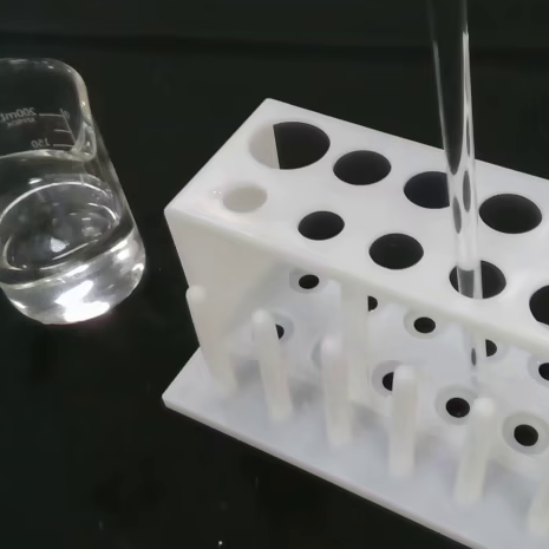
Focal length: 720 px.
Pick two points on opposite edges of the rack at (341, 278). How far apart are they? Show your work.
Physical size ≈ 13.1 cm
Edge pixels: (413, 518), (513, 171)
Size in the image = √((513 − 413)² + (518 − 171)²) = 361 px
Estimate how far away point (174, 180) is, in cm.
38.8
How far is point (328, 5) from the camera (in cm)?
49.9
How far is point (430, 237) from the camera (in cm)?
23.9
